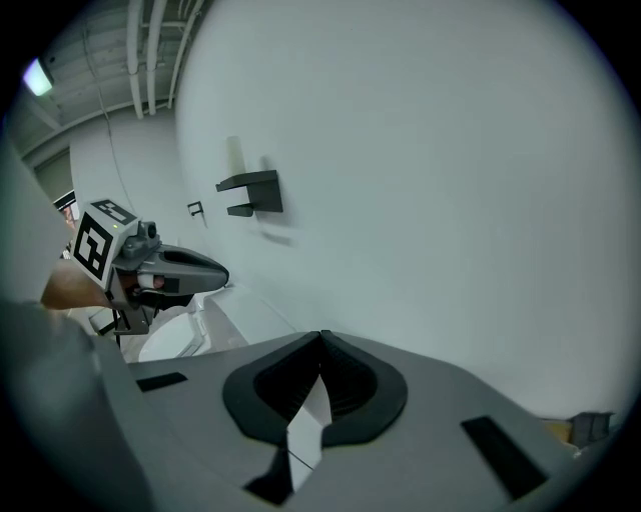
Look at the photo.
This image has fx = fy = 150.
Say the depth of point (381, 230). Measure in centimeters. Number only. -> 21.1
Which is closer: point (277, 246), point (197, 289)? -> point (197, 289)
How far does the camera sit from point (442, 251), in centimeters? Number only. -> 16.4
I'd like the distance from the camera to point (413, 140). Measure in centimeters. Number only. -> 13.2
Estimate the camera's range to point (399, 161). Measure in centimeters. Number only. -> 15.4
what depth is point (431, 218) at
Measure in centimeters. Number only. -> 15.9
Point (431, 218) is how far from point (197, 289), in centimeters? Number only. -> 29.4
Could you work out the distance between point (381, 230) and point (399, 161), in centimeters? Number only. -> 9.6
